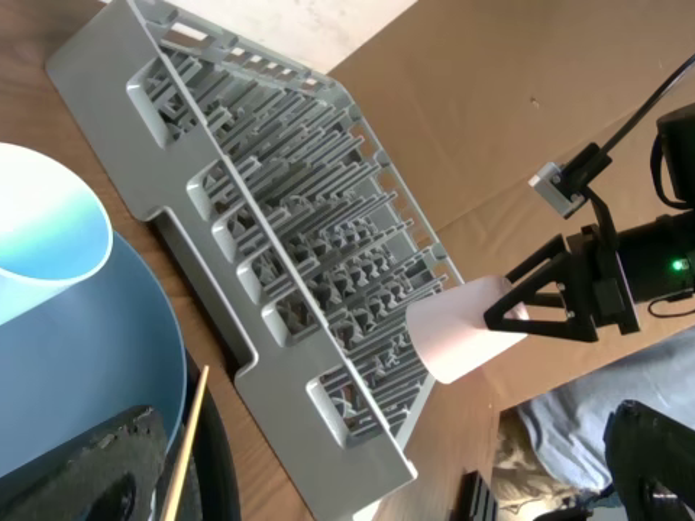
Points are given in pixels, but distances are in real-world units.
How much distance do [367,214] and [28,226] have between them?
1.800 ft

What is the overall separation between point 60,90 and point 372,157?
49.3 centimetres

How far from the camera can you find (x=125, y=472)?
85 millimetres

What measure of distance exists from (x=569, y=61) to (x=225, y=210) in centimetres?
73.8

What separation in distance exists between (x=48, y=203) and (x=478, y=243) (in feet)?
2.643

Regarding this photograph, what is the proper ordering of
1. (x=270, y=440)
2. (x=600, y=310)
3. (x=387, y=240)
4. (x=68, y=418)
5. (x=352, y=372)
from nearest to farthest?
(x=68, y=418) → (x=600, y=310) → (x=352, y=372) → (x=270, y=440) → (x=387, y=240)

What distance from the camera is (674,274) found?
0.310m

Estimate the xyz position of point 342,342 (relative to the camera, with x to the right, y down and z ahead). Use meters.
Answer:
(-0.005, 0.097, 0.563)

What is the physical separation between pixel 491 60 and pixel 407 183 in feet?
0.929

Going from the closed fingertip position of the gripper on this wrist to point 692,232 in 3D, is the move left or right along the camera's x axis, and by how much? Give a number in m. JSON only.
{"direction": "right", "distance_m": 0.233}

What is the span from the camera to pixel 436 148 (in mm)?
937

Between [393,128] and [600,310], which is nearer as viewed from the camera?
[600,310]

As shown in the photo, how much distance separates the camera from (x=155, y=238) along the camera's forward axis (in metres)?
0.421

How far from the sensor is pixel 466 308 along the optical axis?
377 mm

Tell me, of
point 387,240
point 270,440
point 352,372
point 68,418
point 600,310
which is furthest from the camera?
point 387,240

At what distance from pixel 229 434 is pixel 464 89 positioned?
30.31 inches

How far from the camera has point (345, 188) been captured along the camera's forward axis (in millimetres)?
778

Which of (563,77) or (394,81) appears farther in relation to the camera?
(394,81)

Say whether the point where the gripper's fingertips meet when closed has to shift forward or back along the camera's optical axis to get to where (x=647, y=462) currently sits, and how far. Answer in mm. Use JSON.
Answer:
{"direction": "back", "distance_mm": 17}

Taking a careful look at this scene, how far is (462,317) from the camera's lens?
0.375 m

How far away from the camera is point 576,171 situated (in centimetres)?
32.2

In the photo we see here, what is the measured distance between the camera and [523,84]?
0.857m

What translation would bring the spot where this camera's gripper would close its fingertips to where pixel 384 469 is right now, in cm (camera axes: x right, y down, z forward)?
(2.3, 13.2, 27.6)

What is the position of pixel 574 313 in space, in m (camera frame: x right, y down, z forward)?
(0.164, 0.038, 0.327)

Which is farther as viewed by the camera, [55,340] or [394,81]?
[394,81]

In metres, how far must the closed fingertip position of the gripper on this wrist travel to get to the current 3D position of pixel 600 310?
0.275

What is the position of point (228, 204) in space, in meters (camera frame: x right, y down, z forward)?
(-0.096, -0.046, 0.394)
